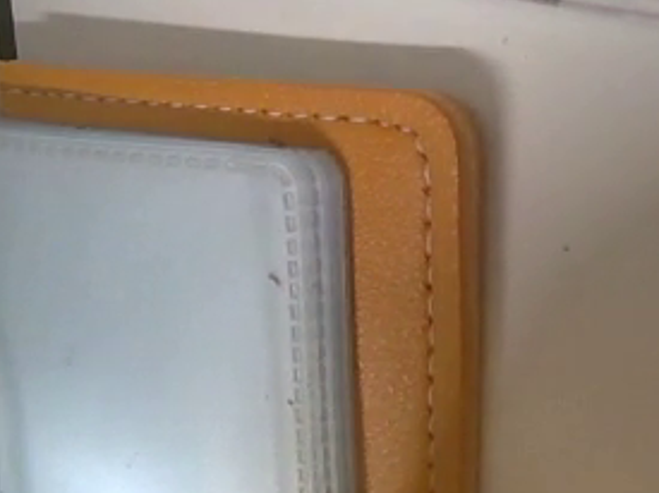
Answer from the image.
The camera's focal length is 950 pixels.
Q: Depth reading at point (x=29, y=204)? In mm, please. Leave out the unit.
A: 103
Q: How far into the scene is point (x=147, y=441), counting from the camera? In mm, please. Leave out the unit.
A: 101
Q: Give me the range from the camera to point (x=46, y=25). In mm, please. Leave out the unit.
A: 113
